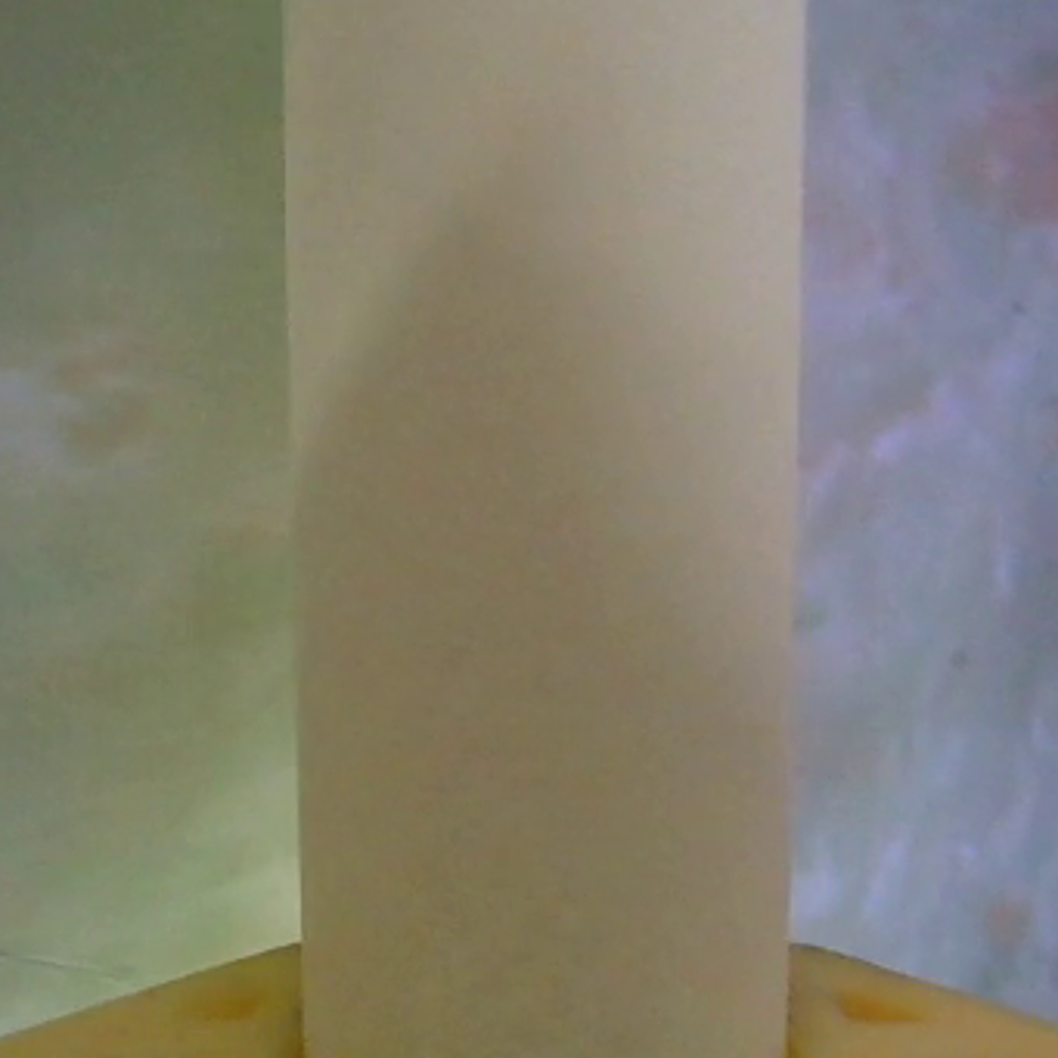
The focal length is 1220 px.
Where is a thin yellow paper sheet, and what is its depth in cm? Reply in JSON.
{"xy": [544, 4], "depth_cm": 5.8}
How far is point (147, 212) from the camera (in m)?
0.09
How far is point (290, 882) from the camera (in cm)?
11.7
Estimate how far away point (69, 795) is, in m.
0.10
